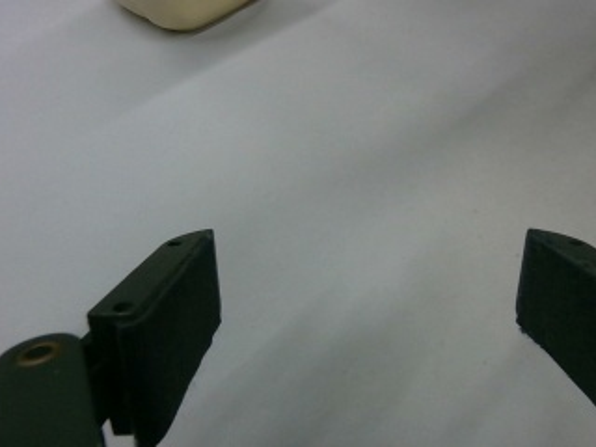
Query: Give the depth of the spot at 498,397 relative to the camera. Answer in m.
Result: 0.118
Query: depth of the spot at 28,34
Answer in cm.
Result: 24.1
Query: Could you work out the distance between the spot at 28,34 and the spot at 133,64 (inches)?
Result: 2.8
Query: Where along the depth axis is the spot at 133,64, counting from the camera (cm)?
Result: 22.2
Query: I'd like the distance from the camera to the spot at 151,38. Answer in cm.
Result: 23.5
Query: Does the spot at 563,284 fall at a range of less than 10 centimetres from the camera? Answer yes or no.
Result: yes
